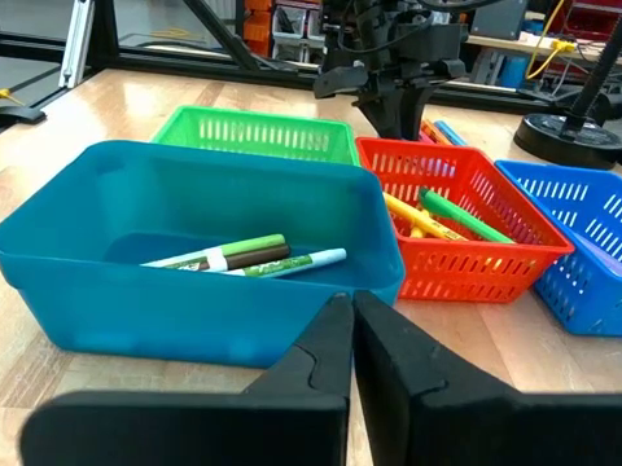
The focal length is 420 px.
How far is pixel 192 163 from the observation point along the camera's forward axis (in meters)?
0.273

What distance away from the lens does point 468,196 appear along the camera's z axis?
361 mm

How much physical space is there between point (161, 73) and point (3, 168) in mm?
345

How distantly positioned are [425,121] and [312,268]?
0.355 m

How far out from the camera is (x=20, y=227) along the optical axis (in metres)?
0.195

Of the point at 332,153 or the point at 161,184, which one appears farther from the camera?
the point at 332,153

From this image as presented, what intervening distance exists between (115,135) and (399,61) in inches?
11.85

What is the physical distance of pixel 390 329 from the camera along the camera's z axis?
8.2cm

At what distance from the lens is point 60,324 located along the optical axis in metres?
0.196

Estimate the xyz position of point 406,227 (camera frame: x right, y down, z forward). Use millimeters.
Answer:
(76, -5, 341)

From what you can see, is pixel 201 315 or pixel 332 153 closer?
pixel 201 315

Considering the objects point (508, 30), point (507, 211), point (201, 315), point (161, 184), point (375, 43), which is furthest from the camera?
point (508, 30)

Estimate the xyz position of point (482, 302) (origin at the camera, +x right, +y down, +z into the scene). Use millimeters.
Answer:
(115, 47, 285)

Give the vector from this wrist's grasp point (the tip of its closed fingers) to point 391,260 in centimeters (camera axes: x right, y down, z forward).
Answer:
(3.1, -0.6, 10.4)

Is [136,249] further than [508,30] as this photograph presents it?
No

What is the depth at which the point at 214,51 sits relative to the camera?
0.710 meters

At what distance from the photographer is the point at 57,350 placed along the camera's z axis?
0.212m

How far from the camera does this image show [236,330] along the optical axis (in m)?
0.196

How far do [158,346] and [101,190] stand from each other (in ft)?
0.383

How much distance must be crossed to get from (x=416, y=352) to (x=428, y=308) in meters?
0.213

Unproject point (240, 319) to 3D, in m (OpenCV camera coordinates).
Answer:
(-0.032, 0.039, 0.190)

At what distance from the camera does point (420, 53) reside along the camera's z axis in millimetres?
402

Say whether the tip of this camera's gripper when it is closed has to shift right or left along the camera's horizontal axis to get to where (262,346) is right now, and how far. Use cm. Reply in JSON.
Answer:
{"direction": "left", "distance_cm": 3.3}

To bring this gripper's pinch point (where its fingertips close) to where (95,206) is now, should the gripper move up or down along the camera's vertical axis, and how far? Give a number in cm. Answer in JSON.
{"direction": "up", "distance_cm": 3.6}

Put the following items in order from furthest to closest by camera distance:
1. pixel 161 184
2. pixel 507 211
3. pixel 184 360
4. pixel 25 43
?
1. pixel 25 43
2. pixel 507 211
3. pixel 161 184
4. pixel 184 360

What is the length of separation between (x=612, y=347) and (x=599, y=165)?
1.115 feet

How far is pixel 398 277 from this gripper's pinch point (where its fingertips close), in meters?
0.087
